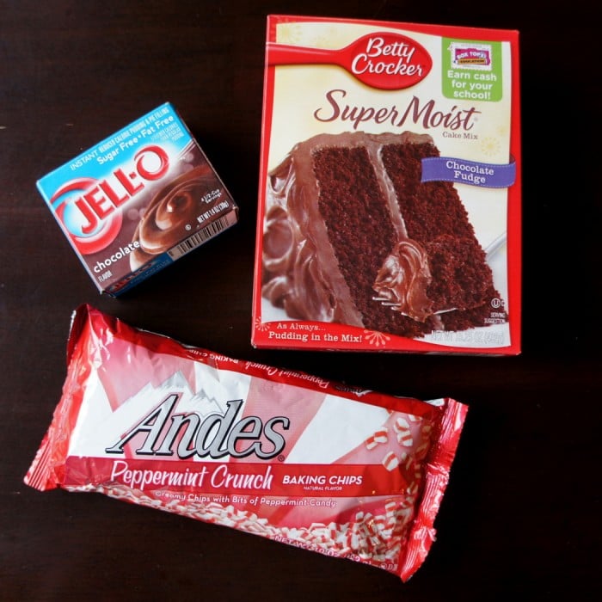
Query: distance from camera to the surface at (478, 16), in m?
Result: About 0.515 m.
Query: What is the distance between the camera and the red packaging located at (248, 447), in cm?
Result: Its depth is about 46.8 cm.
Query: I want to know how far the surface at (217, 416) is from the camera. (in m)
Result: Roughly 0.471 m from the viewpoint.
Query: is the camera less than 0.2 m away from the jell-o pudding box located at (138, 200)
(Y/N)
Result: N
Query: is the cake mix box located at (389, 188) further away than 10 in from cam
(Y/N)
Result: Y
